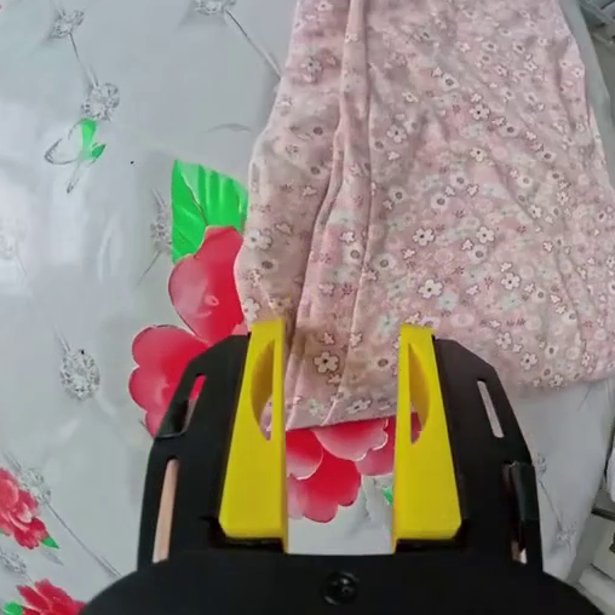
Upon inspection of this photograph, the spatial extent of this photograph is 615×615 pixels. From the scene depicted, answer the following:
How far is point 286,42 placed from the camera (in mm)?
193

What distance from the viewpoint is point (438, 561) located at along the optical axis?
0.046m

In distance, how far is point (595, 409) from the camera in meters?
0.199

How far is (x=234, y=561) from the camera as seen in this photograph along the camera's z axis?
1.93 inches
